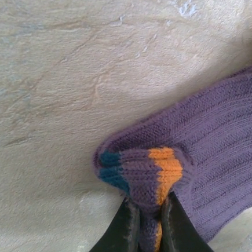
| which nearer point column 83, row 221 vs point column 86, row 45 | point column 86, row 45 |
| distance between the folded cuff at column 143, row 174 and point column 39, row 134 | 1.6 inches |
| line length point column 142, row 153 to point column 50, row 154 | 1.5 inches |
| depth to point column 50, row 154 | 3.6 inches |
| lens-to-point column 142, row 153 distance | 3.1 inches |
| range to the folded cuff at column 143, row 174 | 2.9 inches |
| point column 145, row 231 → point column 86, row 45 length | 2.6 inches |
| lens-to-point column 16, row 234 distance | 3.9 inches |
